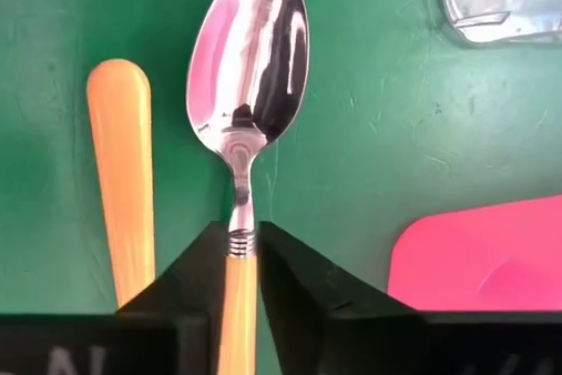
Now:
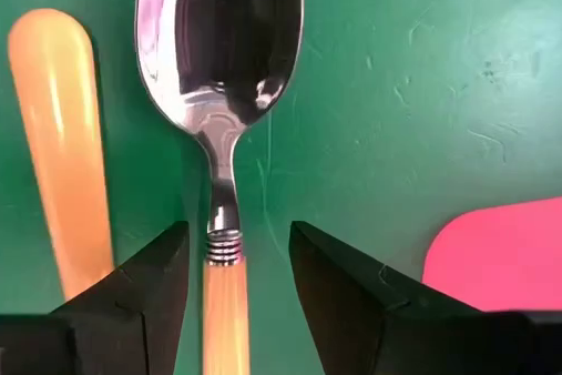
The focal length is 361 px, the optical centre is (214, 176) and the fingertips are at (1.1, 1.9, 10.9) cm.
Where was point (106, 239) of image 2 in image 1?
[151, 237]
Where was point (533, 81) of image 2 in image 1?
[470, 118]
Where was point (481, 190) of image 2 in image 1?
[433, 199]
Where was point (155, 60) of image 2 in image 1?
[200, 100]
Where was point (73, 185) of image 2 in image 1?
[132, 194]
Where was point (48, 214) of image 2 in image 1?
[107, 219]
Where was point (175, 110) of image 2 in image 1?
[207, 135]
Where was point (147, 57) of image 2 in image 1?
[194, 97]
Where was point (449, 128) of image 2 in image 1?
[409, 152]
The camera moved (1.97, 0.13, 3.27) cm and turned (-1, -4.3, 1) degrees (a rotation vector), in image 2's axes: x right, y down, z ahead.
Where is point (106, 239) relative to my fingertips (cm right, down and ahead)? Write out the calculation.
In image 1: (151, 237)
Lens distortion: small
Corrected for the turn = (151, 237) rotated by (1, 4.3, -1) degrees = (180, 231)
Shift in x = 180 - 106 = 74 px
Pixels from centre = 180 - 214 = -34 px
Depth = (focal length · move right - pixels from centre · move ahead) / shift = (361 · 1.97 - (-34) · 3.27) / 74 = (711.17 - (-111.18)) / 74 = 822.35 / 74 = 11.1 cm
Right of the camera = (x - centre x) · depth / focal length = (106 - 214) · 11.1 / 361 = -3.3 cm
Down from the camera = (y - centre y) · depth / focal length = (239 - 176) · 11.1 / 361 = 1.9 cm
Offset = (right, down, depth) - fingertips = (-3.3, 1.9, 11.1) - (1.1, 1.9, 10.9) = (-4.4, 0.0, 0.2) cm
Between the fingers? maybe
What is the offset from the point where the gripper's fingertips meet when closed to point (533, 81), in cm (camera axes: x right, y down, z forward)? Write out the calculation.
In image 1: (470, 118)
Lens distortion: small
Corrected for the turn = (470, 118) rotated by (1, 4.3, -1) degrees = (513, 103)
Shift in y = 103 - 81 = 22 px
Pixels from centre = 103 - 176 = -73 px
Depth = (focal length · move down - pixels from centre · move ahead) / shift = (361 · 0.13 - (-73) · 3.27) / 22 = (46.93 - (-238.71)) / 22 = 285.64 / 22 = 13.0 cm
Right of the camera ≈ 11.7 cm
Down from the camera ≈ -3.5 cm
Offset = (right, down, depth) - fingertips = (11.7, -3.5, 13.0) - (1.1, 1.9, 10.9) = (10.6, -5.4, 2.1) cm
Between the fingers? no
